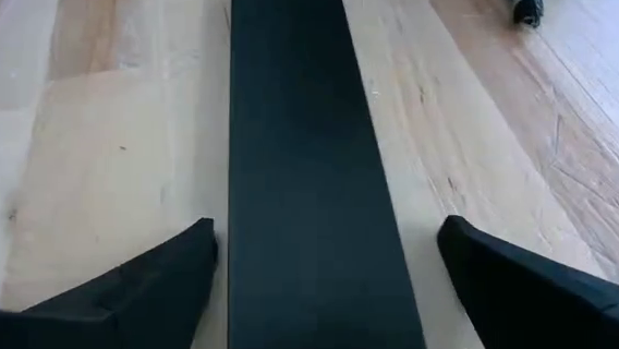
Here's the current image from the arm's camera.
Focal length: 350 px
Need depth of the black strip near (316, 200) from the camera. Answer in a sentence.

In camera coordinates, the black strip near (316, 200) has a depth of 10 centimetres.

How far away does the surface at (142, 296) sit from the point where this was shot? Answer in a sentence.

The camera sees the surface at (142, 296) at a depth of 6 centimetres.

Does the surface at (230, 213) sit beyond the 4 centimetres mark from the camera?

Yes.

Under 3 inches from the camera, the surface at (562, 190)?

No.

